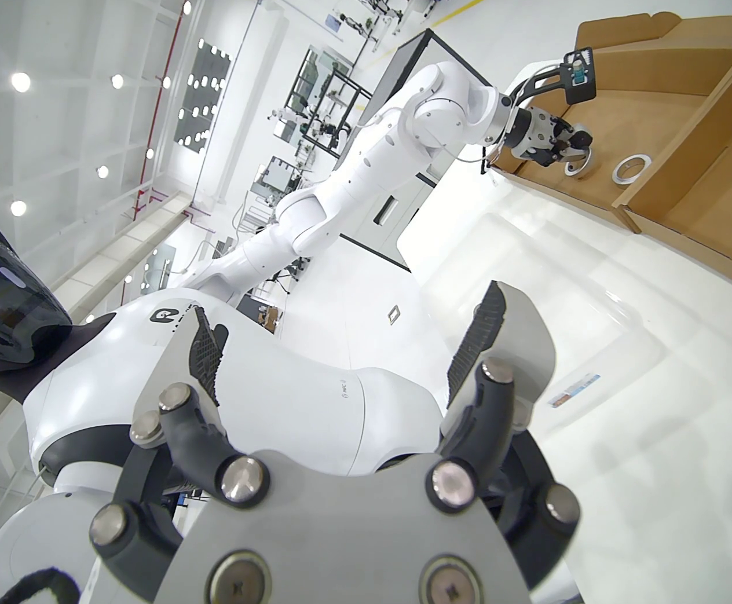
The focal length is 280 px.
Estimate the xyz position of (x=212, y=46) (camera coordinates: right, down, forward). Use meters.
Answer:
(-2.365, -3.953, 3.819)

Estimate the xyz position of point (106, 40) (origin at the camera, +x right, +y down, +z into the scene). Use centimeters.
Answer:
(-312.7, -317.2, 276.1)

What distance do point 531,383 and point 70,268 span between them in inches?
238.67

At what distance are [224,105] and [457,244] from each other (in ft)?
17.753

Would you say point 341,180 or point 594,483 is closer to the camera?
point 594,483

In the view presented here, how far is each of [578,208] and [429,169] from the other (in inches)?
26.95

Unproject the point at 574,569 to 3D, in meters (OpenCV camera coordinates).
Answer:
(0.225, 0.288, 0.284)

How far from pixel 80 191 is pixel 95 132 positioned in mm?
854

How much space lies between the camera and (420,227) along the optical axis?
0.871m

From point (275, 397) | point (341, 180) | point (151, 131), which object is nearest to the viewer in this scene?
point (275, 397)

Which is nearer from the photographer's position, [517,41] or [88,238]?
[517,41]

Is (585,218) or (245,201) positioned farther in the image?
(245,201)

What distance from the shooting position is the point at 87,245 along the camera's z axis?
158.67 inches

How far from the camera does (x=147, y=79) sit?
369.1cm

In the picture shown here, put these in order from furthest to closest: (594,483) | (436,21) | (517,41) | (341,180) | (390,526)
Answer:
1. (436,21)
2. (517,41)
3. (341,180)
4. (594,483)
5. (390,526)

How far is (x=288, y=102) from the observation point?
13.639 ft

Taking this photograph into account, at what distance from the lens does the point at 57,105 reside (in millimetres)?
2623

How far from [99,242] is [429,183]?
18.796 ft

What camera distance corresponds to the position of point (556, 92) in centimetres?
50.7

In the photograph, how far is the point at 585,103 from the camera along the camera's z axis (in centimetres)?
49.0

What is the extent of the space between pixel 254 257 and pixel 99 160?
5.180m

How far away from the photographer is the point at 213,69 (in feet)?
13.133

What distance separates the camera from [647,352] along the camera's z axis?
0.306 meters
